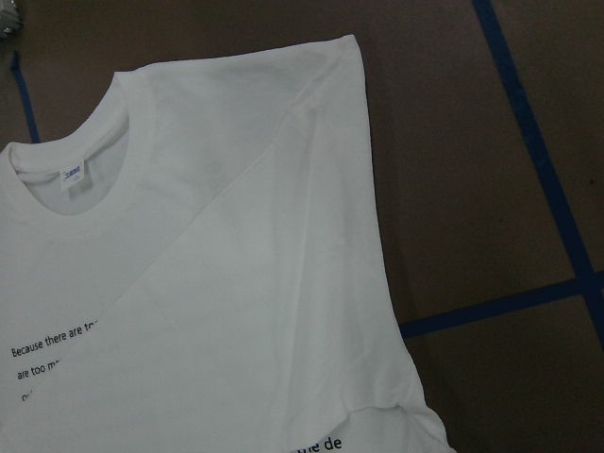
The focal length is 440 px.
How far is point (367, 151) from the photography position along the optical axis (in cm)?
30.1

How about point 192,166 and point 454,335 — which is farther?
point 192,166

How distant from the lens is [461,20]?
28.6cm

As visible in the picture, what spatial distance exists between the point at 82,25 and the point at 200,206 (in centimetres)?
21.2

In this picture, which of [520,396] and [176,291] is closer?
[520,396]

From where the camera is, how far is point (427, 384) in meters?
0.294

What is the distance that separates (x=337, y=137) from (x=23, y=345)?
1.224ft

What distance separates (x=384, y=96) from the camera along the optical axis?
30.4 cm

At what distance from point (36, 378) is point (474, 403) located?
39.8 centimetres

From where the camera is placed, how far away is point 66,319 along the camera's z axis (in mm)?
410

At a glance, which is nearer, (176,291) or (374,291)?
(374,291)

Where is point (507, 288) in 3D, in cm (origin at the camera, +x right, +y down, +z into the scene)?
(13.0, 4.0, 27.7)

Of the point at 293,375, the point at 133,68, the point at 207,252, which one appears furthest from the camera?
the point at 133,68

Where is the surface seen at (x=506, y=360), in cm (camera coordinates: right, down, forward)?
(12.9, 8.6, 27.8)

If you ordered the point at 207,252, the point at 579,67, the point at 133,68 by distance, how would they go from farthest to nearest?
the point at 133,68
the point at 207,252
the point at 579,67

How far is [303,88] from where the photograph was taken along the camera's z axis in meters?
0.322

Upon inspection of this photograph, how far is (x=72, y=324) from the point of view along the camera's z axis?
40.8cm

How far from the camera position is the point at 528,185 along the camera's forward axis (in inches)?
10.72

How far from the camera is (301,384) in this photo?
317 millimetres

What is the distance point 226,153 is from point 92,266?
170 millimetres

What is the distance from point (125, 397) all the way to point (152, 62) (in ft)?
0.958

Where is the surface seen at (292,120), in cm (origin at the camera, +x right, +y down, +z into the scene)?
(-0.8, -7.8, 32.4)

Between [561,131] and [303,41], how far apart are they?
0.609 feet
